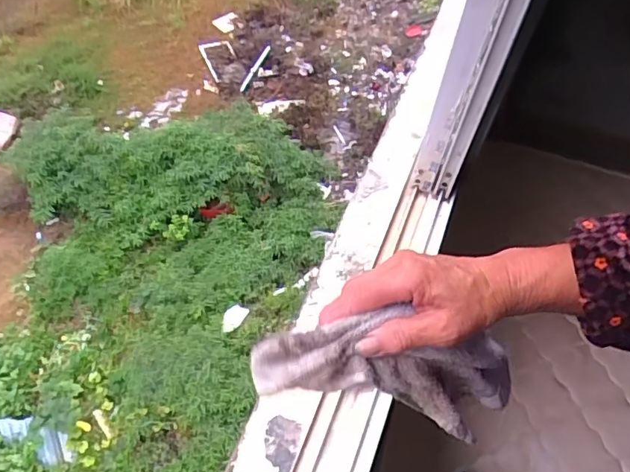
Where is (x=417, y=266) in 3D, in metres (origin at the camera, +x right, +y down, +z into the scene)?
(0.074, 0.022, 0.374)

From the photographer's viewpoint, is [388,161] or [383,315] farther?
[388,161]

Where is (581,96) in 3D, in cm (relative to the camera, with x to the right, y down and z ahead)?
(79.8, -41.9, 155.8)

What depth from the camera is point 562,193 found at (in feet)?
5.613

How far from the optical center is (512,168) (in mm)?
1626

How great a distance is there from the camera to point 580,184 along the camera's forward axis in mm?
1709

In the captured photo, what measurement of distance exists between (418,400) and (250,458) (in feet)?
0.719

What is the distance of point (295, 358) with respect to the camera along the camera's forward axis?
384 millimetres

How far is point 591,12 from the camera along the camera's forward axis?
4.425 ft

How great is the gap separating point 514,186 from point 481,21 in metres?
1.234

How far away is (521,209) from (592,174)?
26.0cm

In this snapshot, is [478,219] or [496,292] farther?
[478,219]

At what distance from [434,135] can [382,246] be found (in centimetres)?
15.5

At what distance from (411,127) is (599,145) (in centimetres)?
119.7

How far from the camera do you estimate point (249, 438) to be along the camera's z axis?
21.61 inches

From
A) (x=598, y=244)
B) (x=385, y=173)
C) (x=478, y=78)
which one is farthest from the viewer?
(x=385, y=173)

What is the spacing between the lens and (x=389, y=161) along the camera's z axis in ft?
2.596

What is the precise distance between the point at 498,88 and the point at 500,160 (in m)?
1.094

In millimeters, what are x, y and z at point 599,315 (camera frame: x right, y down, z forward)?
(199, 55, 364)

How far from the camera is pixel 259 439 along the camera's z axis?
549 millimetres

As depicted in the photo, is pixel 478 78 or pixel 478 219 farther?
pixel 478 219

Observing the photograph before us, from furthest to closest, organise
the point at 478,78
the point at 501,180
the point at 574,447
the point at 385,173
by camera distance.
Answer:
the point at 501,180, the point at 574,447, the point at 385,173, the point at 478,78

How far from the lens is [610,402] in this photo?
112.1cm
